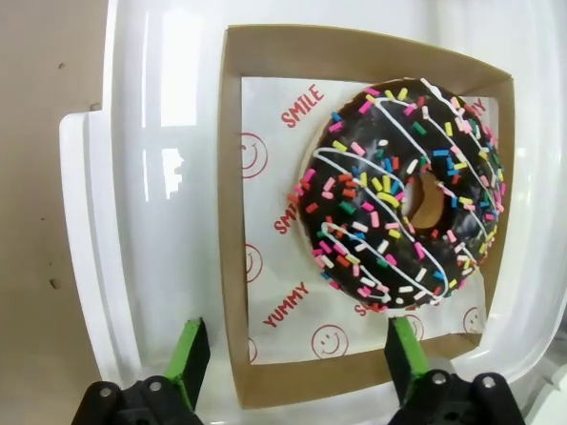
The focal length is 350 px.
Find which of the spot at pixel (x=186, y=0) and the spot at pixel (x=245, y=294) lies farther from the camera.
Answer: The spot at pixel (x=245, y=294).
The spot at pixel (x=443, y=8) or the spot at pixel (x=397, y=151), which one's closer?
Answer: The spot at pixel (x=397, y=151).
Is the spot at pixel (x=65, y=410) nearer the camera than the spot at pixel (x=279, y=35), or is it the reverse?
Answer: The spot at pixel (x=279, y=35).
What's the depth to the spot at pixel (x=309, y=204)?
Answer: 5 inches.
